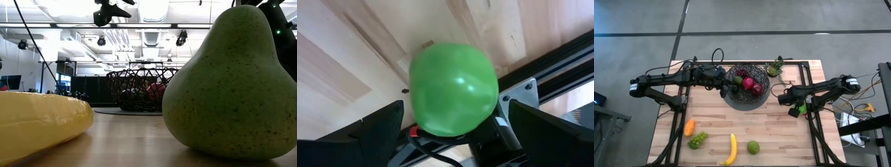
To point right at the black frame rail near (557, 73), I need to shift 5.1 inches right and 0.0 inches up.
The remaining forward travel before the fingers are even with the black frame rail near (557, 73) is 3.3 inches.
